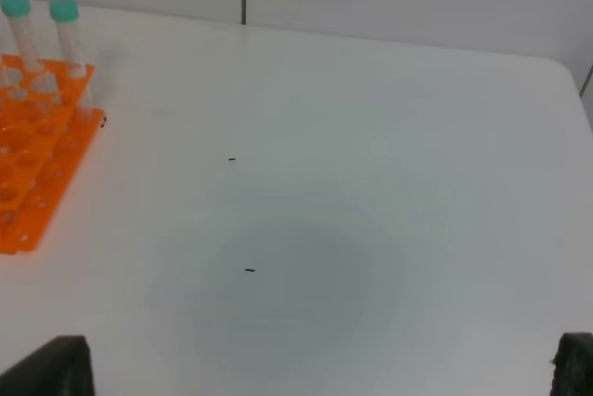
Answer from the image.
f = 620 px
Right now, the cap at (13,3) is 17.6 inches from the gripper tips.
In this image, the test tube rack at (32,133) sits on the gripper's left.
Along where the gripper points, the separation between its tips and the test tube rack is 14.6 inches.
